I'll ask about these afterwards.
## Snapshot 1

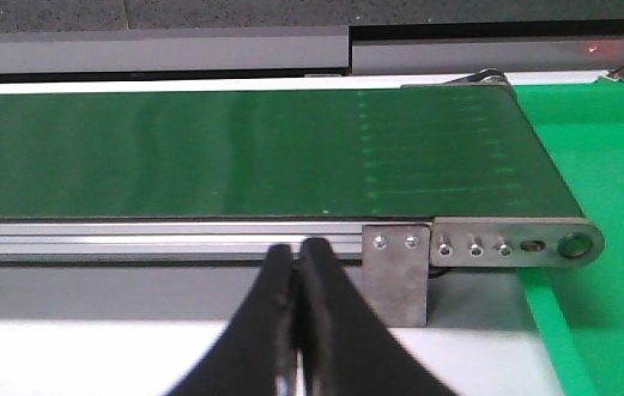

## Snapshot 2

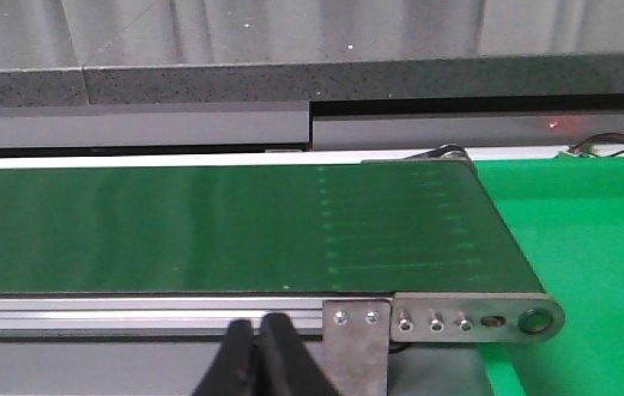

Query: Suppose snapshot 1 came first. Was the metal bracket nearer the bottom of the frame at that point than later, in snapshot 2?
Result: no
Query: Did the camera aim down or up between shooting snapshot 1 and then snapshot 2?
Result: up
